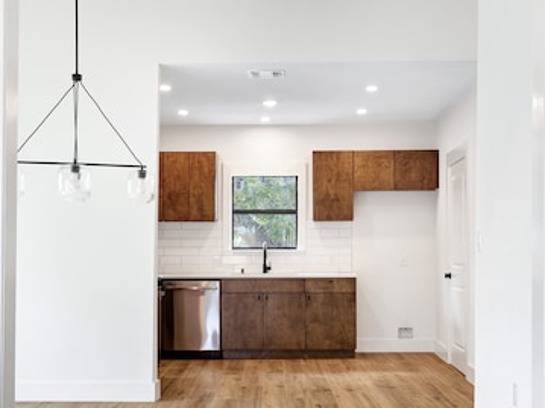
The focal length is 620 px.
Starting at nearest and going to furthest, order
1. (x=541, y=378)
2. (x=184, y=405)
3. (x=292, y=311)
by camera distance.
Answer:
1. (x=541, y=378)
2. (x=184, y=405)
3. (x=292, y=311)

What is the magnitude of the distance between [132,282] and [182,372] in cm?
150

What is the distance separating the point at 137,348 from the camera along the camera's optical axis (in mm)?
4394

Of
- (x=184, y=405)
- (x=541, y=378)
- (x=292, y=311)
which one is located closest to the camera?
(x=541, y=378)

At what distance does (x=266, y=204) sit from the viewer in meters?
7.06

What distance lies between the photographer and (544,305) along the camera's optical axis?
2.13 m

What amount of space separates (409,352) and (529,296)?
4067mm

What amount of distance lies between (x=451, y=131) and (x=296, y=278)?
213cm

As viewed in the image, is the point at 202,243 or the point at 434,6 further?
the point at 202,243

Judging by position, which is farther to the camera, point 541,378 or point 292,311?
point 292,311

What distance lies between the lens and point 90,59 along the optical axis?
4.56 metres

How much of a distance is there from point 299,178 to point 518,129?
13.5 ft

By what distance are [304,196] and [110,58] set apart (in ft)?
10.1

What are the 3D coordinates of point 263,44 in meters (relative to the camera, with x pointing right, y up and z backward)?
(-0.07, 1.15, -4.58)

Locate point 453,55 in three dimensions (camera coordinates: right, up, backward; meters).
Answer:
(1.32, 1.08, -4.58)

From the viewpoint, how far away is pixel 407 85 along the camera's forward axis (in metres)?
5.27

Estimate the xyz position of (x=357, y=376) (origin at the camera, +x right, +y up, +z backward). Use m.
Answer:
(0.74, -1.52, -5.36)

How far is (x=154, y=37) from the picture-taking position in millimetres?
4587

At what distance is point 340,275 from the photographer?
651 centimetres

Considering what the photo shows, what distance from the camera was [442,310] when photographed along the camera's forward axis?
6456mm

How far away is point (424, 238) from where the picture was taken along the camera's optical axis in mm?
6904

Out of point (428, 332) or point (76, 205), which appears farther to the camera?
point (428, 332)

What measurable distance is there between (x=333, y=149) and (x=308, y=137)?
306mm
